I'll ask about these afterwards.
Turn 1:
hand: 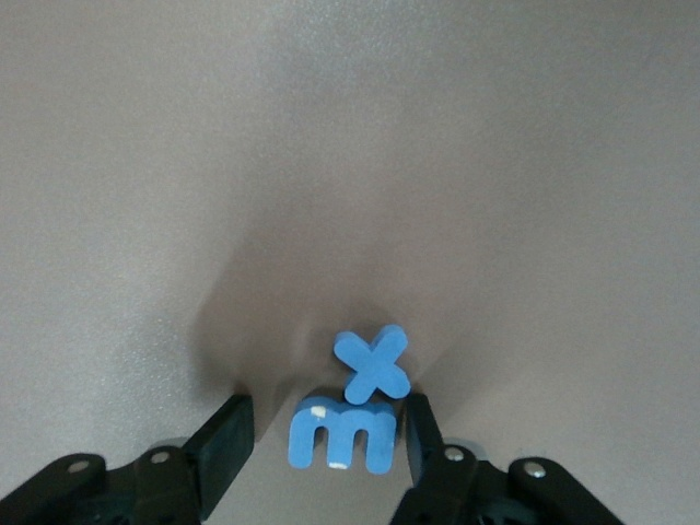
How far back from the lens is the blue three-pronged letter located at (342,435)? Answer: 147 millimeters
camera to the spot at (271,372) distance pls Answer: 148 millimeters
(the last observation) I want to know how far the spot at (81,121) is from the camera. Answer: 131 millimeters
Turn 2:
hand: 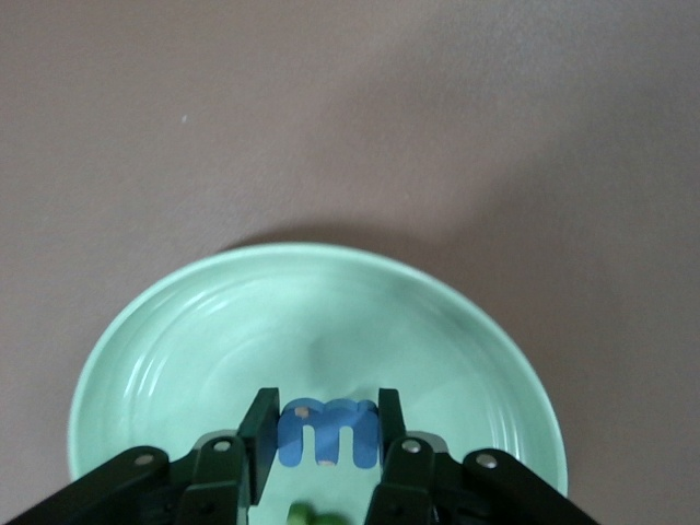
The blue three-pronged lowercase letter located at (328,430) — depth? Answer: 150 millimeters
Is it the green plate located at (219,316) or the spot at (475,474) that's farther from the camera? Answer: The green plate located at (219,316)
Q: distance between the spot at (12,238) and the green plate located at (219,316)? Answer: 101 millimeters
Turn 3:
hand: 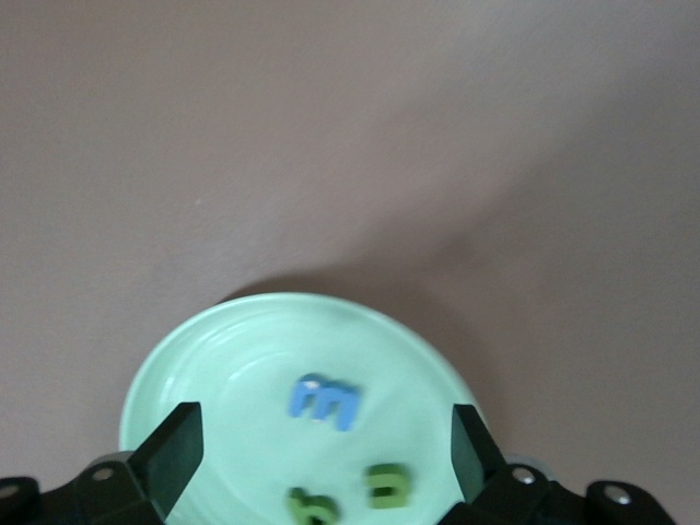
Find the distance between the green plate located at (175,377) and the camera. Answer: 241 millimeters
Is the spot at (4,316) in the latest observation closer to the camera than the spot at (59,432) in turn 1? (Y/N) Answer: N
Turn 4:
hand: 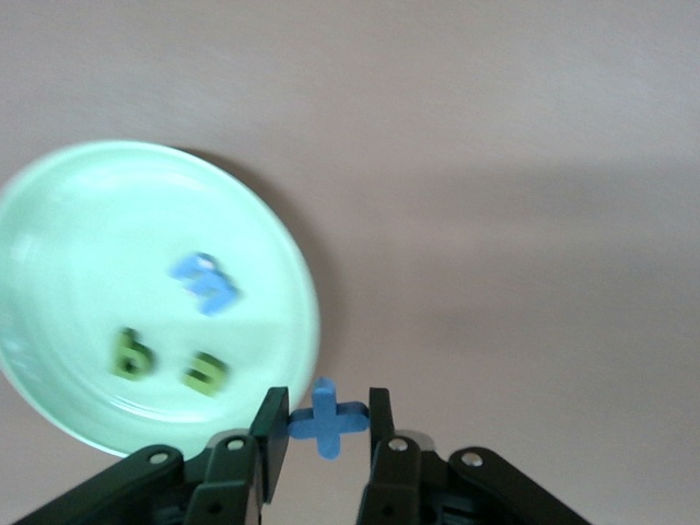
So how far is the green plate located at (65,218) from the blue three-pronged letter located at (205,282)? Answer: 92 millimeters
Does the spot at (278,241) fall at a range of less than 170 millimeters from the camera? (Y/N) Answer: N
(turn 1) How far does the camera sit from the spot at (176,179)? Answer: 135 millimeters
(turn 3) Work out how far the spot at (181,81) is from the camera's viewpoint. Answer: 220 millimeters
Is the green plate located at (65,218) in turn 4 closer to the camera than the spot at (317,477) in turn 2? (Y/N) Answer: N
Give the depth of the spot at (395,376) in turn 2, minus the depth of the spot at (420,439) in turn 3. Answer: -57 millimeters
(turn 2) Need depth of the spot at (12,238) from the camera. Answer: 187 millimeters
